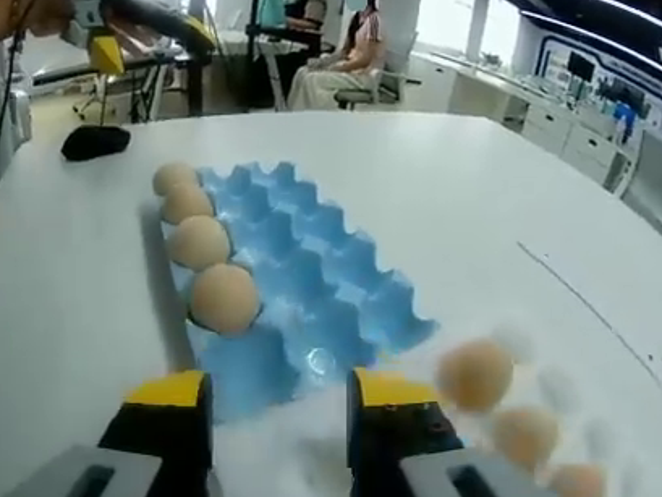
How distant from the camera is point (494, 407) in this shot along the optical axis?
155 millimetres

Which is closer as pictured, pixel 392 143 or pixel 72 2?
pixel 72 2

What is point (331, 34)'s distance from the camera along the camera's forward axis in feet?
13.35

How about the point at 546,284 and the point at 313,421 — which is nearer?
the point at 313,421

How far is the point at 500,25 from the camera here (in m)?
5.18

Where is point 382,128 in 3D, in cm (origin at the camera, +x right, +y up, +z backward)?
(10.3, 22.4, -61.5)

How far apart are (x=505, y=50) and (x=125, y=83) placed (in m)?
7.00

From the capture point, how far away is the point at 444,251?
327mm

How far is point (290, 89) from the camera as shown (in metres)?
2.11

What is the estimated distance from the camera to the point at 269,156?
427 millimetres

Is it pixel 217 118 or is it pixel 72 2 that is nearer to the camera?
pixel 72 2

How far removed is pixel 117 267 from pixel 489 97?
12.031 feet

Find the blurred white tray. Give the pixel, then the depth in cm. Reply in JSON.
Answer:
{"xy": [534, 373], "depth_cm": 18.6}

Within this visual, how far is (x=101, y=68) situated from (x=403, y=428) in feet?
1.02

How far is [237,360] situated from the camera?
0.17 meters

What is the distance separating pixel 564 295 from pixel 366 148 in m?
0.35

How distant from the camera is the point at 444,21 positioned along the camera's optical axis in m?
4.77

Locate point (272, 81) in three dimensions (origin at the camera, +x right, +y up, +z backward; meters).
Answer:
(-0.347, 1.052, -1.947)
